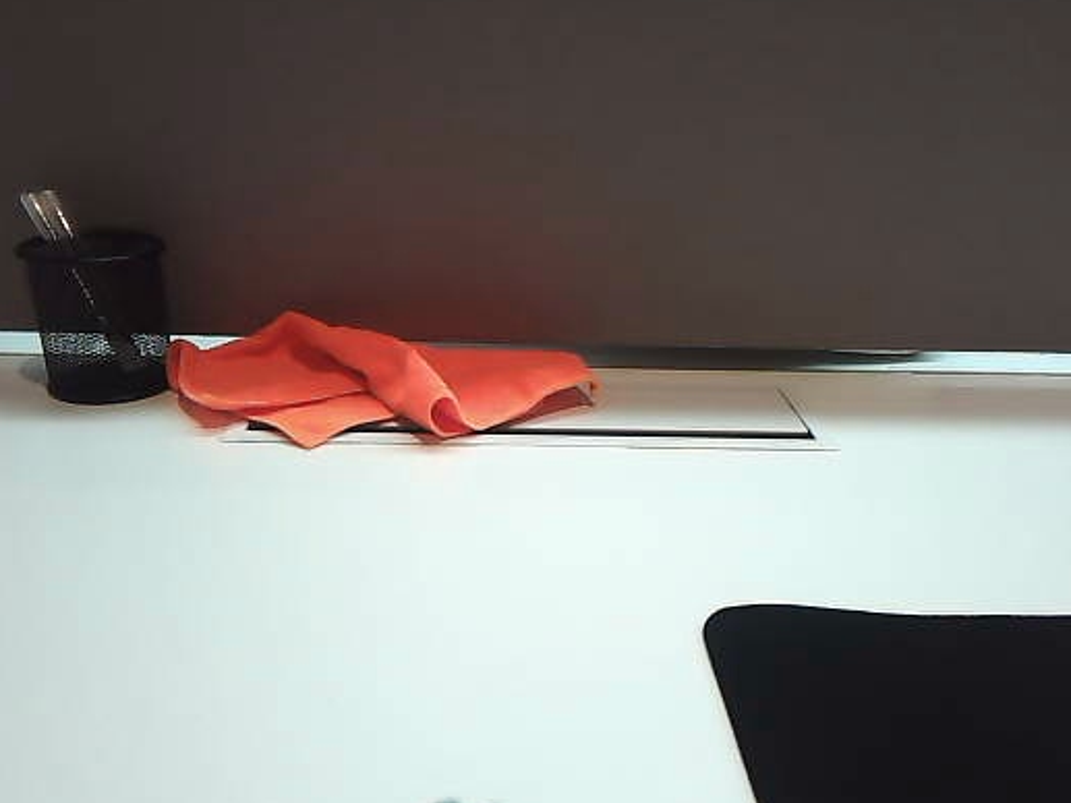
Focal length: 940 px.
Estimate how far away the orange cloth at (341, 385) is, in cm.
65.8
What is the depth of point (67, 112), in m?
0.63
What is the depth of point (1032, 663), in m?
0.41
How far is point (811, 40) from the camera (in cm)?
62.4
